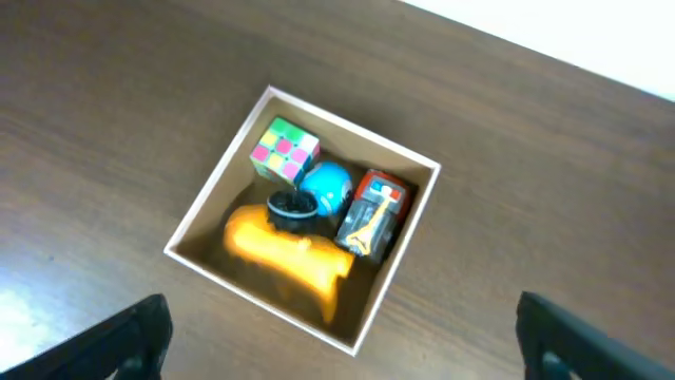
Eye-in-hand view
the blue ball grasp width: 5.0cm
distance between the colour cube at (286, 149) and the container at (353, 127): 8.1cm
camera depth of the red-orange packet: 33.9cm
